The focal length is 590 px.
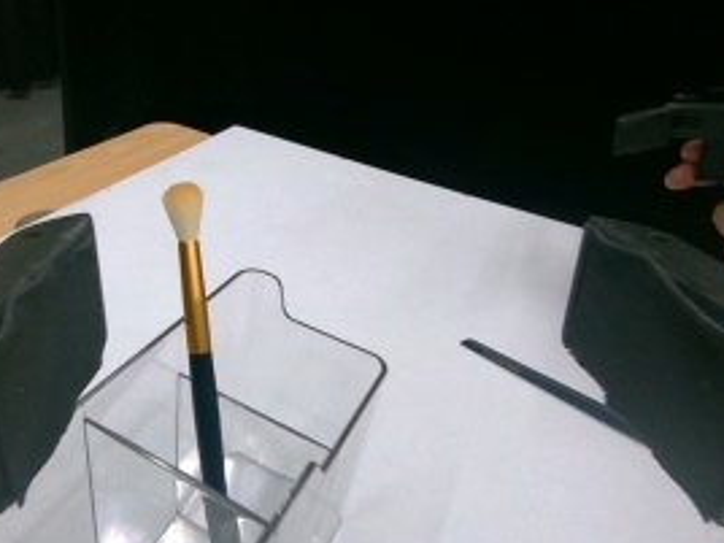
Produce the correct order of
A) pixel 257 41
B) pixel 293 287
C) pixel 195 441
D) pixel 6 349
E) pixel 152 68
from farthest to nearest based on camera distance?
pixel 152 68 → pixel 257 41 → pixel 293 287 → pixel 195 441 → pixel 6 349

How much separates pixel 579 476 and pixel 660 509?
37mm

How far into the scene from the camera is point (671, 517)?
0.29 m

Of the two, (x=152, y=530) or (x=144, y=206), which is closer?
(x=152, y=530)

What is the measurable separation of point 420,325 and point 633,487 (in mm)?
144

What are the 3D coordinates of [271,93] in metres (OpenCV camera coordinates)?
(-0.160, -0.313, 1.018)

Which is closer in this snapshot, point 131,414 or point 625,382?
point 625,382

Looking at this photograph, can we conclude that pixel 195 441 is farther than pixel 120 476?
Yes

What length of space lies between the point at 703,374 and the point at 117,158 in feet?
1.83

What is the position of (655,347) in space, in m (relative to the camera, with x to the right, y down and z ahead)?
(0.041, 0.011, 0.087)

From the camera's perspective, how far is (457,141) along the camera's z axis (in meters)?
0.87

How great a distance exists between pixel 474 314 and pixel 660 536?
0.17 m

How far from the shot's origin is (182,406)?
0.19m

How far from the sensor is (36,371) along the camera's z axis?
2.88 inches

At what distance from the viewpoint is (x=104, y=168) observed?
51.9 cm

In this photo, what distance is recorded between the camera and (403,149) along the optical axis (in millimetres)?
917

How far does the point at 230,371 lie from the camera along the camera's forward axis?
21.8 centimetres

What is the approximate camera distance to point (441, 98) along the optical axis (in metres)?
0.86

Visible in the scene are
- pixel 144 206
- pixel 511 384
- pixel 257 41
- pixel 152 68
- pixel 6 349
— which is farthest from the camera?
pixel 152 68

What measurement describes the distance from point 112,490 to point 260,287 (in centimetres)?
8.5

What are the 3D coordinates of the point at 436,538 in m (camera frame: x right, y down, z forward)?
(0.031, 0.114, 0.253)

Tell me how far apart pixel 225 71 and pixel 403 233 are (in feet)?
2.37

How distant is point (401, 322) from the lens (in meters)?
0.38
